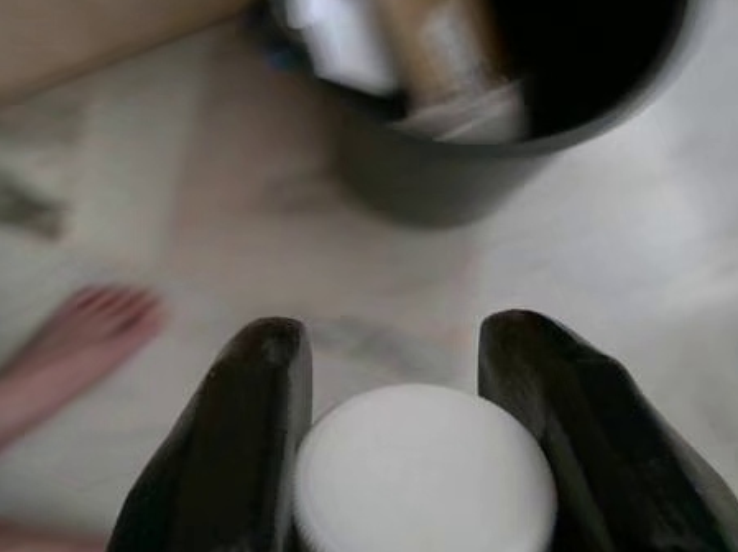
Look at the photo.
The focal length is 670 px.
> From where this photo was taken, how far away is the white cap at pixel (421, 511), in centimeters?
The camera is 6.6 cm from the white cap at pixel (421, 511).
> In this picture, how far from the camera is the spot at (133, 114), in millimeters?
I'd estimate 783 mm.
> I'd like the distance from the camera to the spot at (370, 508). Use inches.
Around 2.6 in.
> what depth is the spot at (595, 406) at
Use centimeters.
6.7 cm, roughly.
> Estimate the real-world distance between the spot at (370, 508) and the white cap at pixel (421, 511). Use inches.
Somewhere around 0.2 in.
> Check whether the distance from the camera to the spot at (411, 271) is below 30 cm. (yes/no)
No
